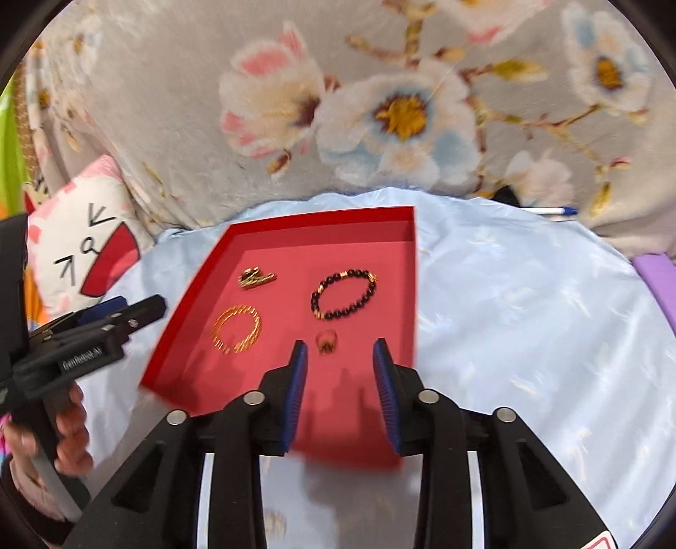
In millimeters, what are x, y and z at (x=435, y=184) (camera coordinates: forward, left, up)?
(347, -140, 146)

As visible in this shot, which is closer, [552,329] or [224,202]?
[552,329]

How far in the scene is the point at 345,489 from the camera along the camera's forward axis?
5.81 inches

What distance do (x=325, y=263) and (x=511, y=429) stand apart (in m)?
0.266

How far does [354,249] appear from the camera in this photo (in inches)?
12.07

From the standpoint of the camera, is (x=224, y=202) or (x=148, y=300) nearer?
(x=148, y=300)

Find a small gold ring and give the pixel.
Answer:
[327,342]

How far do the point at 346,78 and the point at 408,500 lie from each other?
0.414 meters

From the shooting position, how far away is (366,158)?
0.339 m

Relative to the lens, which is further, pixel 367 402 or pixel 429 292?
pixel 429 292

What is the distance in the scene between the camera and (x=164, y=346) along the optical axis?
0.223 m

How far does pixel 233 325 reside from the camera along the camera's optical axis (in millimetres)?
274

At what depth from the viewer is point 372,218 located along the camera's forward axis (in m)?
0.281

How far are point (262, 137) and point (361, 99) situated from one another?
15.7cm

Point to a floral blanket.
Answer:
[379, 104]

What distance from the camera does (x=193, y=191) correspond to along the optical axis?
0.433 metres

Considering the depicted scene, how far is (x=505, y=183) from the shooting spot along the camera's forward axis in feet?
1.021

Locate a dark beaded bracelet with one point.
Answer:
(344, 294)

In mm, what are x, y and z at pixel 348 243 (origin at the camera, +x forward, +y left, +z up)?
(316, -11, 49)

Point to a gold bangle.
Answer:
(236, 329)
